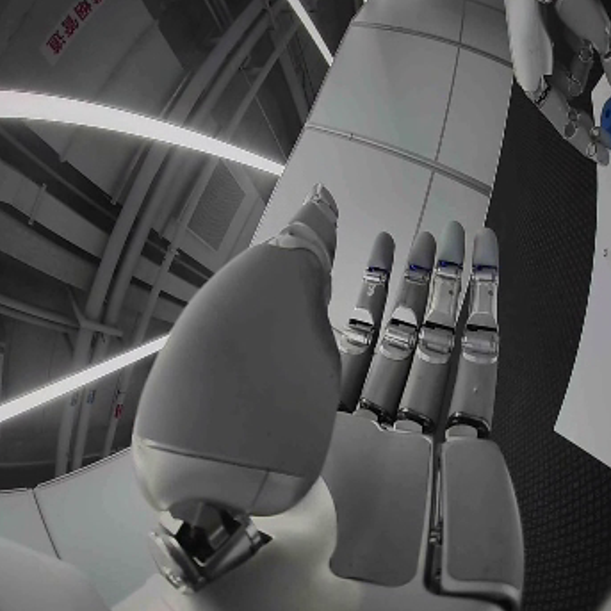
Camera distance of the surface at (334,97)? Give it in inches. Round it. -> 55
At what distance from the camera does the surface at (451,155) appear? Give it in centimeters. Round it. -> 104
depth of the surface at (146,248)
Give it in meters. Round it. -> 2.26
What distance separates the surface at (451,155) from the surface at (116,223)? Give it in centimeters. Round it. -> 242
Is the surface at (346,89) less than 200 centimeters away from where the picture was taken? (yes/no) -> yes
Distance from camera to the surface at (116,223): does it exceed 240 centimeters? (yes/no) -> no
